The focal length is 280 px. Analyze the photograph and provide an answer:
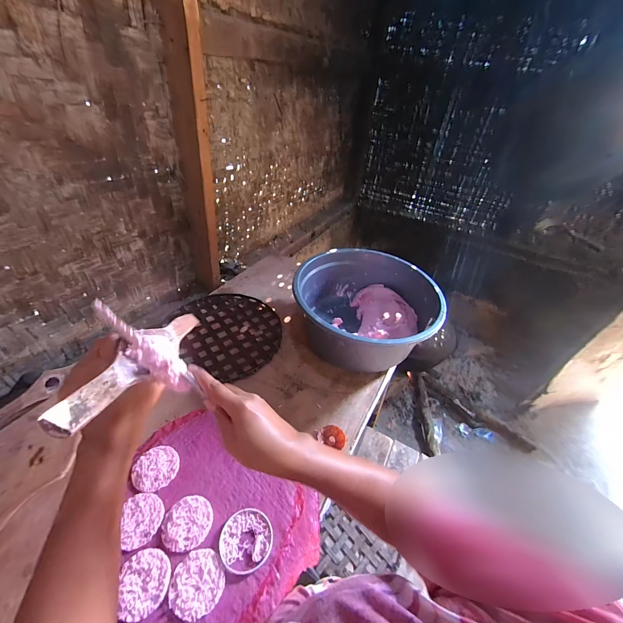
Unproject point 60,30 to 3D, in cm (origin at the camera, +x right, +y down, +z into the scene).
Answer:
(-48.3, -54.1, 54.5)

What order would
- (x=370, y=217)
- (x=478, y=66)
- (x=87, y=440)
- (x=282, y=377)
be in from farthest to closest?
(x=370, y=217) > (x=478, y=66) > (x=282, y=377) > (x=87, y=440)

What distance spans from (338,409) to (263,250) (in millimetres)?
952

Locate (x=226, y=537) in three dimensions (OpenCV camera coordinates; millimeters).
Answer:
(-147, 392, 490)

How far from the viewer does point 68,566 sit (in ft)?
0.85

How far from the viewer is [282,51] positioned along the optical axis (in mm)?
1017

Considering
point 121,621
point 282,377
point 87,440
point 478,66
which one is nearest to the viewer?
point 87,440

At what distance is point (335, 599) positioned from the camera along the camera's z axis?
0.28 meters

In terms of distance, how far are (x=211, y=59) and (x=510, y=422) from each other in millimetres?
2132

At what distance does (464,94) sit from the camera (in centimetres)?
152.6

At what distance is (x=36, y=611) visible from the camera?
24.2 cm

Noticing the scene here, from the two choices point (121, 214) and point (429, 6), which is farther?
point (429, 6)

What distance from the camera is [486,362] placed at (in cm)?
207.8

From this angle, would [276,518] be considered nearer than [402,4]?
Yes

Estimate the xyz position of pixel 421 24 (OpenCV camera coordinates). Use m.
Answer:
(0.584, -1.524, 1.501)

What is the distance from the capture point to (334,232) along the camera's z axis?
79.46 inches

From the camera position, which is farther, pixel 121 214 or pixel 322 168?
pixel 322 168

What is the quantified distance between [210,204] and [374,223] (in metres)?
1.48

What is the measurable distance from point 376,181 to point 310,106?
0.83 m

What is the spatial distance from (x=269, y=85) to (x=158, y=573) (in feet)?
4.54

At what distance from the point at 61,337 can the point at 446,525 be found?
208.7cm

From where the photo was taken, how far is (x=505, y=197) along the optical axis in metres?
1.72

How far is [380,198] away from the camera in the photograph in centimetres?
202.6
